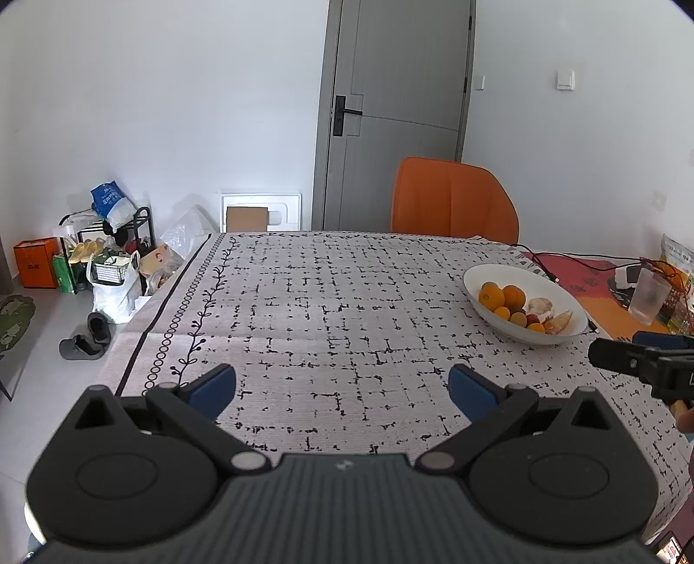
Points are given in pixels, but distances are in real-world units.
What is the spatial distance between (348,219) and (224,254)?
1.450 meters

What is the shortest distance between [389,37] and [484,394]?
1981mm

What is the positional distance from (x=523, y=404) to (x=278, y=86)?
73.67 inches

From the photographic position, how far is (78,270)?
159.8 cm

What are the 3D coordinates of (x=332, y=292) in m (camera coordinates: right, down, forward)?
(-0.015, 0.003, 0.448)

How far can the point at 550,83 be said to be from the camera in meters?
0.958

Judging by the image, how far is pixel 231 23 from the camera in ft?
4.106

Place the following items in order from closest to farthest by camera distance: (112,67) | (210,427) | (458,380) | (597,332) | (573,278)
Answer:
(210,427)
(458,380)
(597,332)
(573,278)
(112,67)

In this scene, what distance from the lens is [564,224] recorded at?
1.049 metres

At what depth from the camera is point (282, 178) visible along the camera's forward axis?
69.41 inches

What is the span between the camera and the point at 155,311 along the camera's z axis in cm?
37.4

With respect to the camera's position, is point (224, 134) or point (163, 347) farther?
point (224, 134)

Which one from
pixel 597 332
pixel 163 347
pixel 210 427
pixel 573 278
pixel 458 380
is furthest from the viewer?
pixel 573 278

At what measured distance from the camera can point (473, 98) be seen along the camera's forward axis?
1.578m

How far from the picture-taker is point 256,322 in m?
0.373

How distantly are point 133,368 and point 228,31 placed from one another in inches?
73.42

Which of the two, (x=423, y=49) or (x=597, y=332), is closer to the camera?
(x=597, y=332)

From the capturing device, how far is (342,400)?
286 mm

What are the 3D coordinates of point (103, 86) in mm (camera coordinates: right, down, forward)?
(-1470, -1243, 1244)

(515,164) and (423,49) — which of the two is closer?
(515,164)

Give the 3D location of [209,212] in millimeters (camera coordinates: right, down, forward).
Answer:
(-809, -464, 1789)

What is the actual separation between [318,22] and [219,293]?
68.35 inches

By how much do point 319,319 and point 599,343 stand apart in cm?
30.8
